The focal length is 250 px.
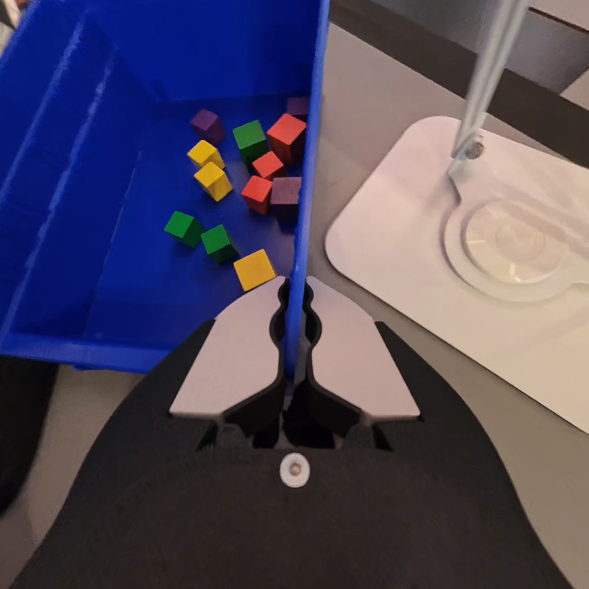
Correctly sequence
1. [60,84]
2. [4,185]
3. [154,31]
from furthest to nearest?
[154,31] > [60,84] > [4,185]

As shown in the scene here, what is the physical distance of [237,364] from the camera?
77 millimetres

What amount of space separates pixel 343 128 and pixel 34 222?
0.258 m

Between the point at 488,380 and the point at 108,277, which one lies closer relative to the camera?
the point at 488,380

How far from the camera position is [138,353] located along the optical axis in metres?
0.142

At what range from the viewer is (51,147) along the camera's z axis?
0.185 m

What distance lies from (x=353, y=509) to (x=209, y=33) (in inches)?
12.70

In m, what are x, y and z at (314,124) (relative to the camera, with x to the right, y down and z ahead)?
(0.009, -0.082, 0.121)

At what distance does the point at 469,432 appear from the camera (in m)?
0.060

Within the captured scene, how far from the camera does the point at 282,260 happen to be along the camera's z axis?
20.4 centimetres

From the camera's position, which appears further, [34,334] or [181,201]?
[181,201]

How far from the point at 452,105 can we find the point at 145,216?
297 mm

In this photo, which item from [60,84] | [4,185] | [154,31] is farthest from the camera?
[154,31]

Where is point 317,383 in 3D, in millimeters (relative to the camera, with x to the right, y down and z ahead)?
(7, 25, 71)

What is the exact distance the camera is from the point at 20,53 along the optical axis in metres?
0.168

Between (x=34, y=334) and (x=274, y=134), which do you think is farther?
(x=274, y=134)

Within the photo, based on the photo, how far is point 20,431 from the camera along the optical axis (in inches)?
7.58

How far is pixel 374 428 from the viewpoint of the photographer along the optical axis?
6.2 cm

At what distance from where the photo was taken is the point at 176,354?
0.080m

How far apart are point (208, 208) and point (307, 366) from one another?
0.654ft

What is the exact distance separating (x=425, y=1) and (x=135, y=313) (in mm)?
423

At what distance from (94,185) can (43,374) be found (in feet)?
0.536

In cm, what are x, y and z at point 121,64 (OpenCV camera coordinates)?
(-16.0, -21.3, 23.4)
